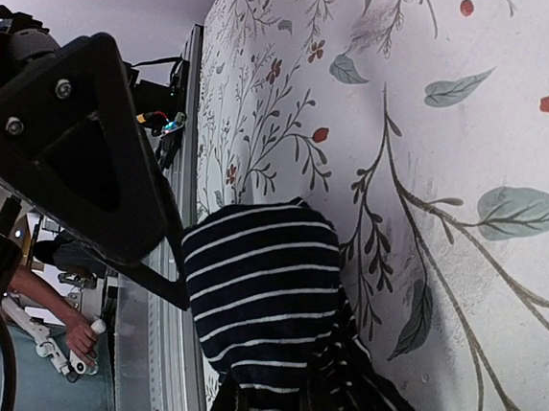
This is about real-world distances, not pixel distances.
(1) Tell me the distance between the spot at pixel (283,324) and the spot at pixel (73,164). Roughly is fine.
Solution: 3 inches
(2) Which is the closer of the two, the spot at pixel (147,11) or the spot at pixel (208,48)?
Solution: the spot at pixel (208,48)
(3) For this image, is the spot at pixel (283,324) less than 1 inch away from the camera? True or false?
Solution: false
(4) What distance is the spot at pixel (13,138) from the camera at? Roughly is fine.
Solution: 3 inches
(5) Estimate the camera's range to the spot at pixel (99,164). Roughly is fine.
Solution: 4 inches
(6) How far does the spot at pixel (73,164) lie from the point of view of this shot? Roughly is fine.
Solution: 4 inches
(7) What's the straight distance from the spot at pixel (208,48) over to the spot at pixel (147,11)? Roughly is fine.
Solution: 10 inches
